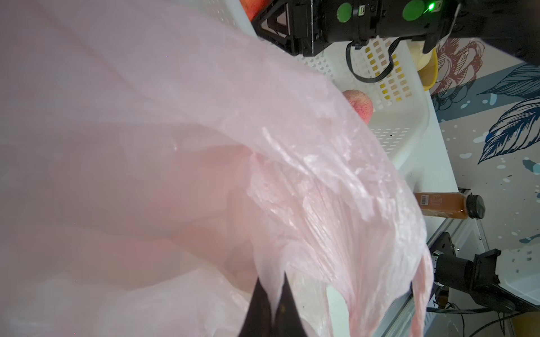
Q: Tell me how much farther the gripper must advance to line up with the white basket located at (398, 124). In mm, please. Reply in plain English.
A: The along-axis distance from the fingertips to the white basket works out to 250 mm.
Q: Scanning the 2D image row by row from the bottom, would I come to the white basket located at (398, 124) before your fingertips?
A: No.
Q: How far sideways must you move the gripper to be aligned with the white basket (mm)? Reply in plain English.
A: The TCP must translate sideways to align with the white basket, by 218 mm to the right.
